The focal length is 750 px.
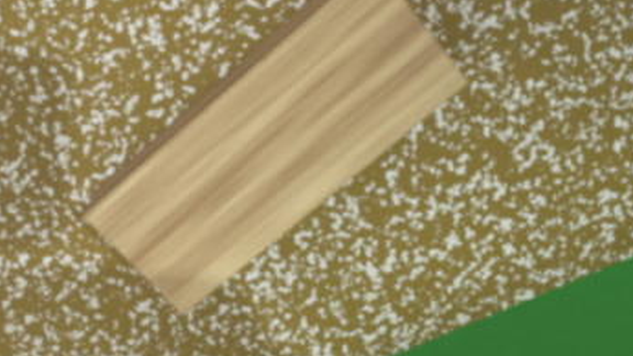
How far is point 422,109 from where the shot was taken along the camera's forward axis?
0.151m

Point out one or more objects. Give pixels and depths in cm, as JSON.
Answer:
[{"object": "block", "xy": [276, 136], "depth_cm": 14.8}]

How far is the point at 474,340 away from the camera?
181mm

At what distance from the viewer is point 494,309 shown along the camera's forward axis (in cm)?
18.7

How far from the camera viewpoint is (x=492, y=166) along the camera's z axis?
17.6 cm

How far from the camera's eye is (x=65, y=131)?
0.158 meters

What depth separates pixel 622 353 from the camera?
0.523ft

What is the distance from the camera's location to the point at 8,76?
6.01 inches

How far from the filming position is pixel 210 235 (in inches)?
5.97
